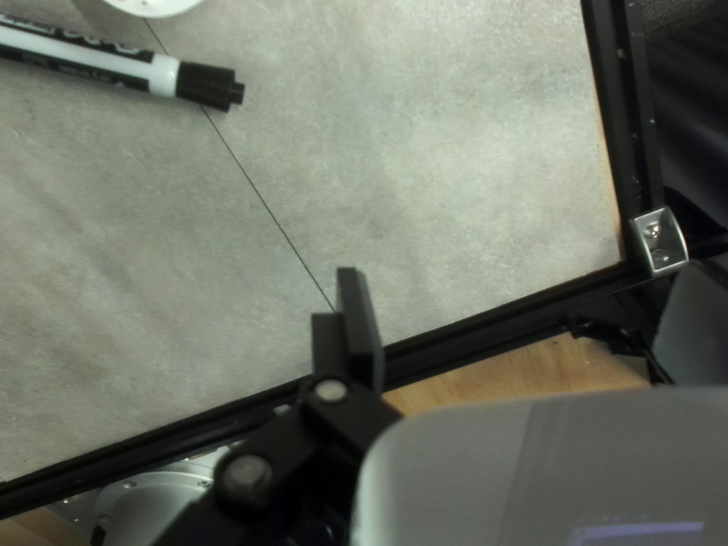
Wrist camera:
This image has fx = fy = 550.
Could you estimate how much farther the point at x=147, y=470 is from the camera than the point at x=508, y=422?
around 32.1 cm
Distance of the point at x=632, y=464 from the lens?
around 7.4 cm
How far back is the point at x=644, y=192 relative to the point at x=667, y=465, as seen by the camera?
around 22.0 cm
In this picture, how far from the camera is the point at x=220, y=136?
around 25.0 cm
